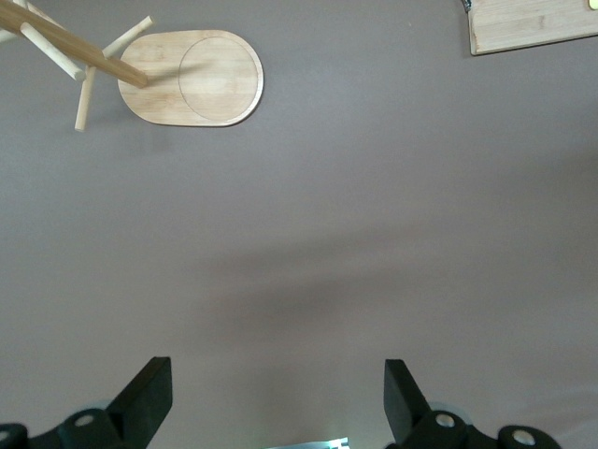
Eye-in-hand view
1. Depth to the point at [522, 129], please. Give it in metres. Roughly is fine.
0.56
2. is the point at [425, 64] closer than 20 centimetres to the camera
No.
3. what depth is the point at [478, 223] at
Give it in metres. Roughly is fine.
0.59
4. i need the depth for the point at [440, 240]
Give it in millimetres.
591
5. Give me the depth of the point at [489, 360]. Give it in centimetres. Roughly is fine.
63
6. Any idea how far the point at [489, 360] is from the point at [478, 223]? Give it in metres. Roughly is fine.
0.25
